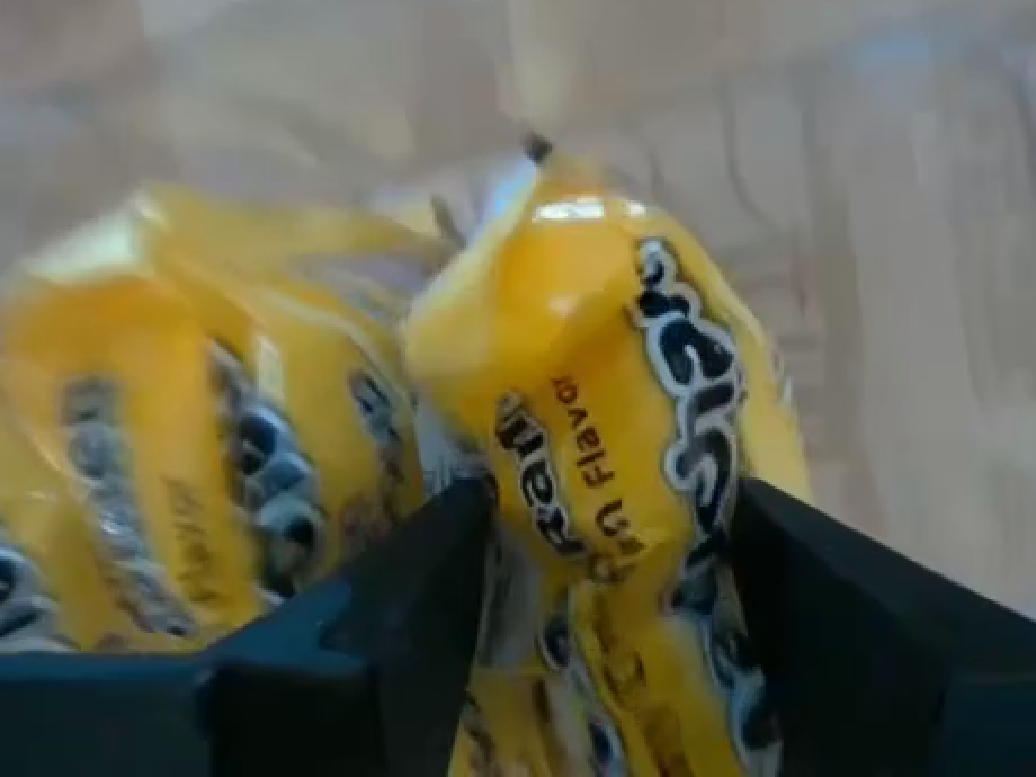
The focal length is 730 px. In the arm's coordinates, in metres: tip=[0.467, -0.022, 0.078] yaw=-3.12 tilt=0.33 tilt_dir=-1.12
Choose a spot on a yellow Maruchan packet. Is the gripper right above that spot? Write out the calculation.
Yellow Maruchan packet: at (624, 453)
Going straight down, the gripper lands at: (605, 506)
Error right in the picture ≈ 0.003 m
Error up in the picture ≈ 0.010 m
Picture right, in the arm's axes = (cos(yaw), sin(yaw)) = (cos(-3.12), sin(-3.12)) = (-1.000, -0.022)
Picture up, in the arm's axes = (-sin(yaw), cos(yaw)) = (0.022, -1.000)
Move = error right · picture right + error up · picture up = 0.003 · (-1.000, -0.022) + 0.010 · (0.022, -1.000) = (-0.003, -0.010) m
New position = tip + move = (0.467, -0.022) + (-0.003, -0.010) = (0.464, -0.032) m
Length of the move = √((-0.003)² + (-0.010)²) = 0.010 m
Lined up (within 0.02 m)? 0.010 < 0.02, so yes
